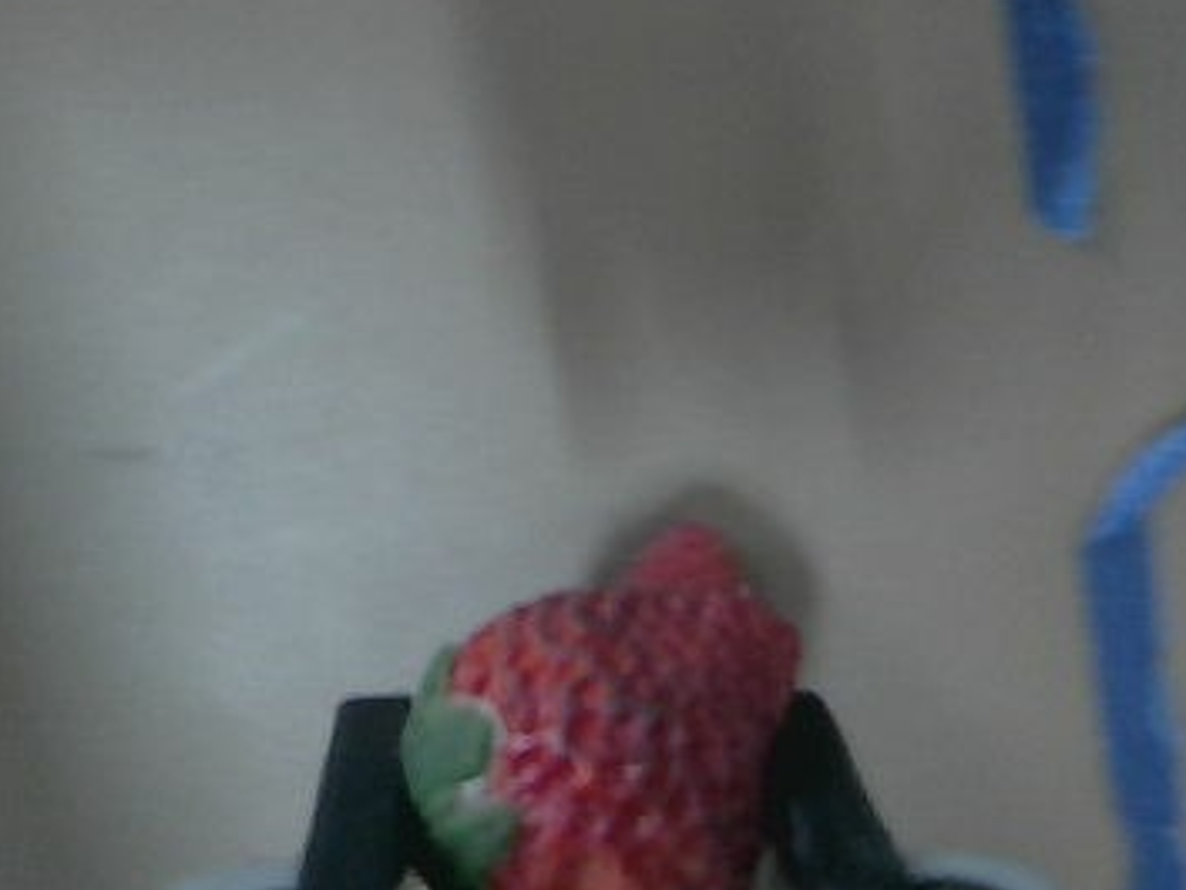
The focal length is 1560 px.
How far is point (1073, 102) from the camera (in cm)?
19.2
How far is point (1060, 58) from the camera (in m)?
0.191
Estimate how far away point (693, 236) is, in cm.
19.9
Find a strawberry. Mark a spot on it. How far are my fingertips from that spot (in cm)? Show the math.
Where the fingertips would meet: pixel (577, 792), depth ~ 16.0 cm
Strawberry: pixel (582, 743), depth ~ 12.8 cm
Ahead = object depth - fingertip depth = 12.8 - 16.0 = -3.2 cm
Right of the fingertips ~ -0.2 cm
Down from the fingertips ~ -1.6 cm
Total distance = sqrt(ahead**2 + right**2 + down**2) = sqrt((-3.2)**2 + (-0.2)**2 + (-1.6)**2) = 3.6 cm
